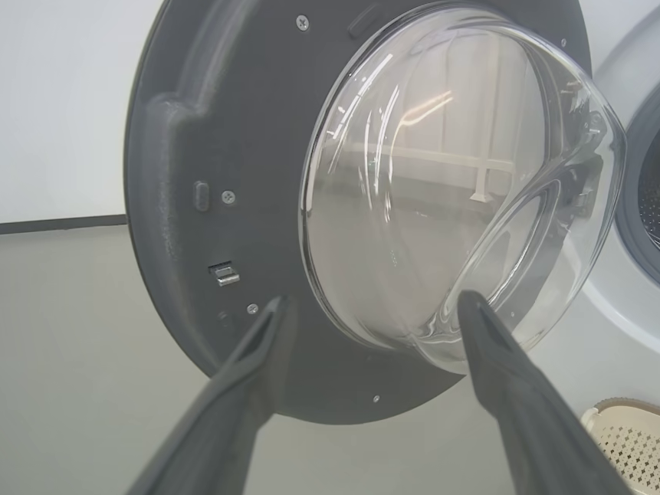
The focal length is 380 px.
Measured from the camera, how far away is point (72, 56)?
1.264 m

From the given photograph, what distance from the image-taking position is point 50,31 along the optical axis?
122.6 centimetres

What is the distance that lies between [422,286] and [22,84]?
160.0 centimetres

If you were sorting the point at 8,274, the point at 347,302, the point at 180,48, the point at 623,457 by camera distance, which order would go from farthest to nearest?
1. the point at 8,274
2. the point at 623,457
3. the point at 347,302
4. the point at 180,48

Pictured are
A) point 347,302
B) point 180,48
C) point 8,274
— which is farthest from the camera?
point 8,274

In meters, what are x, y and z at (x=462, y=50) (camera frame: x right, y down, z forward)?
(0.079, -0.119, 0.210)

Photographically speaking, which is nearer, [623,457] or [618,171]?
[618,171]

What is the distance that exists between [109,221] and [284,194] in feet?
5.125

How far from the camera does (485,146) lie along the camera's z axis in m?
0.224

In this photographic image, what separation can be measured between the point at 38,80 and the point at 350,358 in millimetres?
1528

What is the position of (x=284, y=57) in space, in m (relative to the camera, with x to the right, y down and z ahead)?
(-0.023, -0.096, 0.190)

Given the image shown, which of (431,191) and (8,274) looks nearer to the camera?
(431,191)

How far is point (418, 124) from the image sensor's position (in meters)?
0.209

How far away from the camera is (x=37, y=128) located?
1.370 m

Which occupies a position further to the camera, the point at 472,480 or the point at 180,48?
the point at 472,480

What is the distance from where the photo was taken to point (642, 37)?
32.9 centimetres

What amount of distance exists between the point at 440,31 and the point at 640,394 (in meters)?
0.551

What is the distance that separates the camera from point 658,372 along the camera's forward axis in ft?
1.400

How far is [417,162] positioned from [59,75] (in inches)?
59.53

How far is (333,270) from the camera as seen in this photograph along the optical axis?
23.6cm

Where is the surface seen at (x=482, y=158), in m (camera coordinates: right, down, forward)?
(0.098, -0.057, 0.226)

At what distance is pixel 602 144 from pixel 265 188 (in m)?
0.261

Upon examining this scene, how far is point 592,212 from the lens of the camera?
0.943 feet
